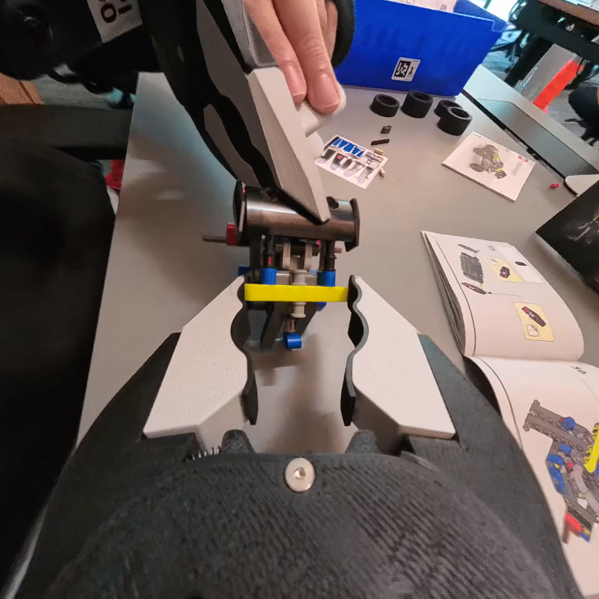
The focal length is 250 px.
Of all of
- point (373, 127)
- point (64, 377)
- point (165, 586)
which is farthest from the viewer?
point (373, 127)

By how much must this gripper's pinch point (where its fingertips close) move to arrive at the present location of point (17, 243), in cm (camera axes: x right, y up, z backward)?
(-19.1, 2.4, -1.8)

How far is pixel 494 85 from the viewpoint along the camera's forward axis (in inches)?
22.11

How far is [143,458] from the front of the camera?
0.182ft

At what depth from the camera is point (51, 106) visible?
329 millimetres

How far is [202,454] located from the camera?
66 mm

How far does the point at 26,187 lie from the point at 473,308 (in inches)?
14.41

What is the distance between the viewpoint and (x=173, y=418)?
6.3 centimetres

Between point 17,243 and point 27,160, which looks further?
point 27,160

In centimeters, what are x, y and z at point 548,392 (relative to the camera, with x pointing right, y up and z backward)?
(17.2, -6.4, -17.3)

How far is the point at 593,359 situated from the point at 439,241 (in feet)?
0.53

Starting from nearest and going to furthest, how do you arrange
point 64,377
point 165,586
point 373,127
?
point 165,586, point 64,377, point 373,127

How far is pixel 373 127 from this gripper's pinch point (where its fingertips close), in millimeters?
345

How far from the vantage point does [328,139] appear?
337mm

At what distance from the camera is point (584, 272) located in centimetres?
26.2

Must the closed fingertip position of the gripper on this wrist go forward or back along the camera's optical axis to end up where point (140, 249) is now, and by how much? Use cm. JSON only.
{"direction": "forward", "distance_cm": 5.2}

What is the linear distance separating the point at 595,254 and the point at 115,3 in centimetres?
42.5

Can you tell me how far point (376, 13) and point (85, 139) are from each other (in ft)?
1.43

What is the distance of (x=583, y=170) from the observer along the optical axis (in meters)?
0.41

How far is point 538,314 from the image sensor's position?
211mm

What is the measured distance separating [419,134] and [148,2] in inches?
14.95

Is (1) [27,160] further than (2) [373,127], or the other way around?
(2) [373,127]

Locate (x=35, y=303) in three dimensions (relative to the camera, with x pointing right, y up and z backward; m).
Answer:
(-0.172, -0.002, -0.163)

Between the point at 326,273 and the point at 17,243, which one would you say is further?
the point at 17,243

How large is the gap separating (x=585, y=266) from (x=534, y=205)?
11.3 centimetres

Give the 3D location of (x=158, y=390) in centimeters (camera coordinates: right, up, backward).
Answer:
(-3.9, -2.5, -7.0)

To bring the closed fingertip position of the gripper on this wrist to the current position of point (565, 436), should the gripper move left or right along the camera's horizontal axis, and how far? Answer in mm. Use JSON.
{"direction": "right", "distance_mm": 172}
